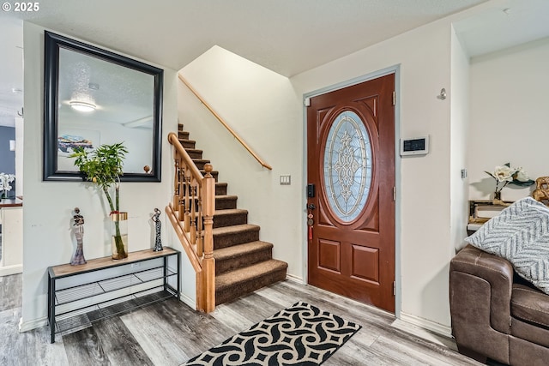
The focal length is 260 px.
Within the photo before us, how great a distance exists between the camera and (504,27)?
2039mm

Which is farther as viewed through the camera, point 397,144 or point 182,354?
point 397,144

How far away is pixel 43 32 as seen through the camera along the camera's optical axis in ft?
6.93

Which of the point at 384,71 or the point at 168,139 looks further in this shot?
the point at 168,139

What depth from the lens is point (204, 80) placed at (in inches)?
174

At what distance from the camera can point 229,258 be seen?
2809 mm

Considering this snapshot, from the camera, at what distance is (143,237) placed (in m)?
2.71

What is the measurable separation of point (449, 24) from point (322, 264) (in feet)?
7.77

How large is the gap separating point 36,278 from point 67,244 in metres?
0.31

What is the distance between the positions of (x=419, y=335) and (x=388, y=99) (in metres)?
1.91

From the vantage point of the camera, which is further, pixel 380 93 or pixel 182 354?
pixel 380 93

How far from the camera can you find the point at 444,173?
6.65 ft

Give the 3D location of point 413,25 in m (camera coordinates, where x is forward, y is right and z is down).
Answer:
(2.12, 1.11, -1.27)

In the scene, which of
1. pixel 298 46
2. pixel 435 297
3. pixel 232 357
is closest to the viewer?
pixel 232 357

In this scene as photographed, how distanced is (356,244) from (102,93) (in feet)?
9.06

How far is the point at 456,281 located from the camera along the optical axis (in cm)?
173

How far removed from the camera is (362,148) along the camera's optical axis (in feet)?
8.20

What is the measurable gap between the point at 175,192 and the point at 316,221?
61.3 inches

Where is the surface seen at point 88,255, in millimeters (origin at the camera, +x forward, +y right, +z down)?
(2361, -1659, 651)

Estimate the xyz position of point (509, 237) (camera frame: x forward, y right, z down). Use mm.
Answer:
(1774, 1575, 363)

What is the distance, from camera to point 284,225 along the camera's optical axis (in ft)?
10.4

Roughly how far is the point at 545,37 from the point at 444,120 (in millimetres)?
1210

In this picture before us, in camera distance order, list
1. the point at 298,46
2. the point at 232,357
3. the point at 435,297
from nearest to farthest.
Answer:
the point at 232,357 → the point at 435,297 → the point at 298,46
